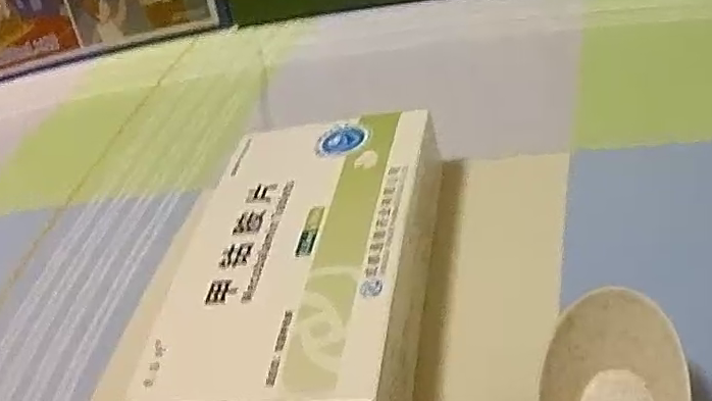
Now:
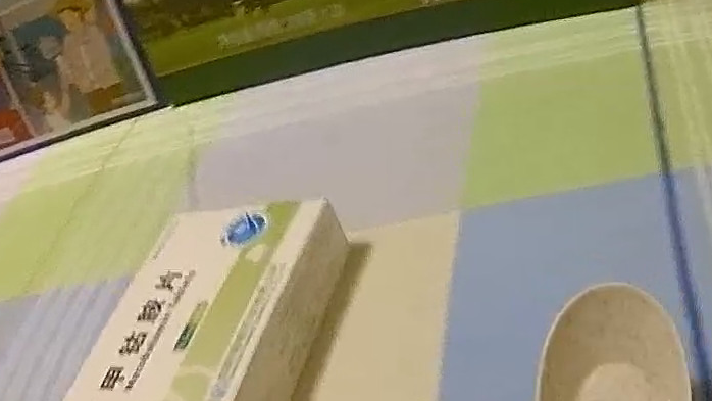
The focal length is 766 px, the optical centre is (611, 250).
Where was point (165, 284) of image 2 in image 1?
[259, 196]
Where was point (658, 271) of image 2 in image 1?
out of view
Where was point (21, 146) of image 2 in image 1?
[67, 55]
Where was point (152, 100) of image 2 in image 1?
[216, 19]
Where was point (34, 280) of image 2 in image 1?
[80, 189]
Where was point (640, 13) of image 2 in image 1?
out of view
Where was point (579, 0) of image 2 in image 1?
out of view
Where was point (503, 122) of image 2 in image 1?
[607, 72]
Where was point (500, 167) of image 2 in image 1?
[608, 115]
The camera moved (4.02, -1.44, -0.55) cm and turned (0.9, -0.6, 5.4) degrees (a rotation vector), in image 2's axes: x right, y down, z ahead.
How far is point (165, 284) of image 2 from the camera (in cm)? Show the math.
Match in image 1: (259, 196)
Lens distortion: too large to triangulate
Depth by eye: about 22.9 cm
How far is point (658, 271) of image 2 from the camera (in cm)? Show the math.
Match in image 1: out of view, so can't triangulate
Depth by eye: about 24.1 cm
